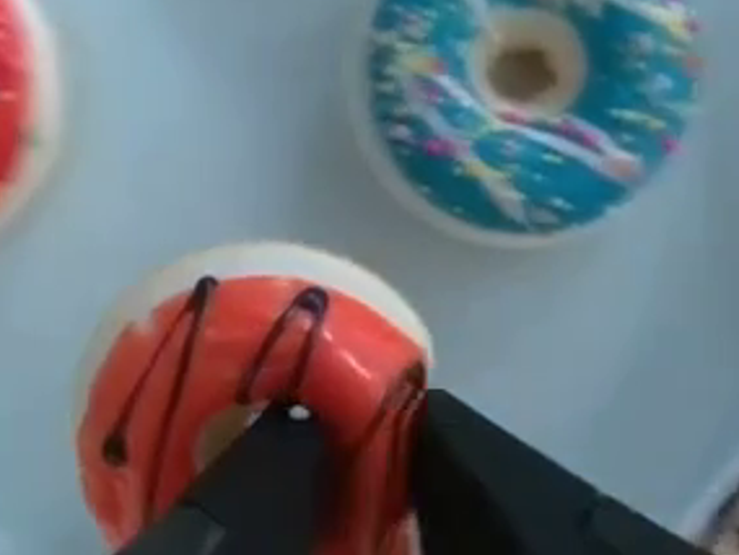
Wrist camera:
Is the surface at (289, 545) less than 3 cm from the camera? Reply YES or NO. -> NO
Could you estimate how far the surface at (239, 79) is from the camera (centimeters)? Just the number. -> 13.9
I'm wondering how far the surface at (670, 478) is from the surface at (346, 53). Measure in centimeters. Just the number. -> 8.3
